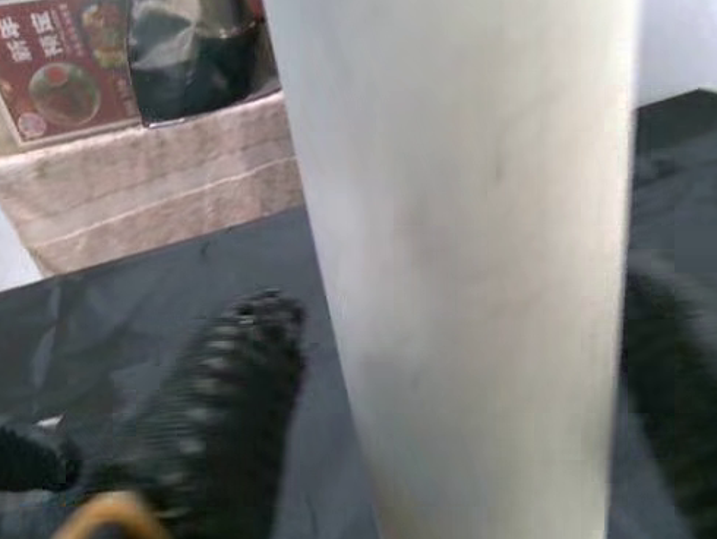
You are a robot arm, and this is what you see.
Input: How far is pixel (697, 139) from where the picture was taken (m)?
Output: ~0.553 meters
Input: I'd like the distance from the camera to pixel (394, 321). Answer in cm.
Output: ~7.6 centimeters
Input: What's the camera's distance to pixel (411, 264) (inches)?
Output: ~2.8 inches
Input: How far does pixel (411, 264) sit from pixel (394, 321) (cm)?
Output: ~0.9 centimeters
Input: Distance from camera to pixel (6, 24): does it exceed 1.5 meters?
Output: no
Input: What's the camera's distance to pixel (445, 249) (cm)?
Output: ~6.9 centimeters
